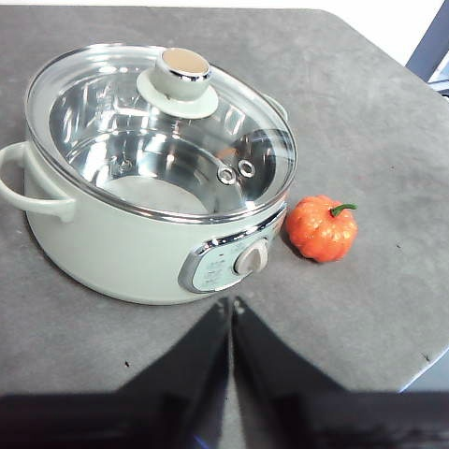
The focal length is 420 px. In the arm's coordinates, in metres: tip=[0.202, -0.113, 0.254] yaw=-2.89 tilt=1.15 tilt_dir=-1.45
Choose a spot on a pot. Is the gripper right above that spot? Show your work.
Pot: pixel (143, 234)
Going straight down, the gripper lands: below the image
Gap right in the image ≈ -0.030 m
Gap up in the image ≈ 0.139 m
Image right, in the arm's axes = (cos(yaw), sin(yaw)) = (cos(-2.89), sin(-2.89)) = (-0.969, -0.249)
Image up, in the arm's axes = (-sin(yaw), cos(yaw)) = (0.249, -0.969)
Move = gap right · image right + gap up · image up = -0.030 · (-0.969, -0.249) + 0.139 · (0.249, -0.969) = (0.064, -0.127) m
New position = tip + move = (0.202, -0.113) + (0.064, -0.127) = (0.266, -0.240) m
Length of the move = √(0.064² + (-0.127)²) = 0.142 m
Lined up (within 0.02 m)? 0.142 ≥ 0.02, so no
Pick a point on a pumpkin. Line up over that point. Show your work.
Pumpkin: pixel (321, 228)
Going straight down, the gripper lands: below the image
Gap right in the image ≈ 0.161 m
Gap up in the image ≈ 0.258 m
Image right, in the arm's axes = (cos(yaw), sin(yaw)) = (cos(-2.89), sin(-2.89)) = (-0.969, -0.249)
Image up, in the arm's axes = (-sin(yaw), cos(yaw)) = (0.249, -0.969)
Move = gap right · image right + gap up · image up = 0.161 · (-0.969, -0.249) + 0.258 · (0.249, -0.969) = (-0.092, -0.290) m
New position = tip + move = (0.202, -0.113) + (-0.092, -0.290) = (0.110, -0.403) m
Length of the move = √((-0.092)² + (-0.290)²) = 0.304 m
Already lined up (within 0.02 m)? 0.304 ≥ 0.02, so no
